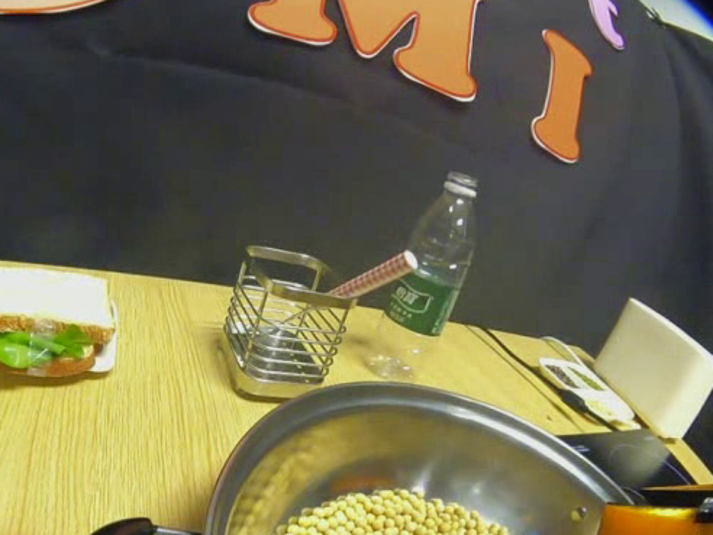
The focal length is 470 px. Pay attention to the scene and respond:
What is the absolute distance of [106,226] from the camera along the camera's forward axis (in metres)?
0.561

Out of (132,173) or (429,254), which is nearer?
(429,254)

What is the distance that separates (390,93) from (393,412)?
1.828 feet

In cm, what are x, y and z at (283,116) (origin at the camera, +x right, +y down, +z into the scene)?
(-8.2, -23.7, 61.5)

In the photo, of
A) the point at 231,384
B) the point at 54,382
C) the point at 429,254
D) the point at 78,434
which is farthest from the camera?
the point at 429,254

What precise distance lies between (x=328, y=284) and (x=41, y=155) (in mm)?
420

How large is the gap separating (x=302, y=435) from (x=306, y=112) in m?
0.535

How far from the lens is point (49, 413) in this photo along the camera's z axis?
0.221m

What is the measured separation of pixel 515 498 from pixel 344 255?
50.6 cm

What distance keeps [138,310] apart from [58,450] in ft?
0.752

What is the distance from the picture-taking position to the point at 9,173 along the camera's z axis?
18.69 inches

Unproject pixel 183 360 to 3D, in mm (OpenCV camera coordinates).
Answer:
(-142, 87, 356)

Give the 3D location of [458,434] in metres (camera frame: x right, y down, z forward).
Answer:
(0.074, 0.112, 0.280)

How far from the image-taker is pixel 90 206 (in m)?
0.542

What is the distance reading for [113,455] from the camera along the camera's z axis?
0.215m

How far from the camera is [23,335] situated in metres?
0.236

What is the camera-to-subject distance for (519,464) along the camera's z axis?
0.281m

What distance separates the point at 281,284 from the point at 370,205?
16.17 inches

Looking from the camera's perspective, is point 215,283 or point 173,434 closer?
point 173,434

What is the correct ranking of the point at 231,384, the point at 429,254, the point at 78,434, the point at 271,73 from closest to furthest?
the point at 78,434, the point at 231,384, the point at 429,254, the point at 271,73

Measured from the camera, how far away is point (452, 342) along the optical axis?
671 mm

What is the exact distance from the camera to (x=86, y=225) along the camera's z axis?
1.797 feet

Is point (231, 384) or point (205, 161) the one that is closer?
point (231, 384)
